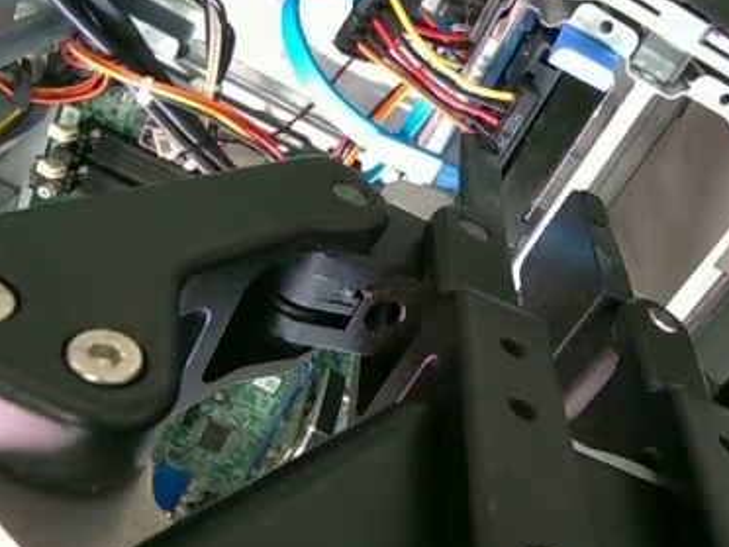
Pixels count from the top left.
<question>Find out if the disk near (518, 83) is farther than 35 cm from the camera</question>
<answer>nope</answer>
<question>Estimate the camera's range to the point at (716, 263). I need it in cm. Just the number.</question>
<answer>19.7</answer>
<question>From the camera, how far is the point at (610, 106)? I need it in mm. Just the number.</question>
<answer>199</answer>
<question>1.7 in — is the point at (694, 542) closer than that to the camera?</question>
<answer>nope</answer>
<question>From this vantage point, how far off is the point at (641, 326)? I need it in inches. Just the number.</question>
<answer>4.6</answer>
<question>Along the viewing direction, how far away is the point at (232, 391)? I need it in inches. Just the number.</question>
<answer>17.6</answer>
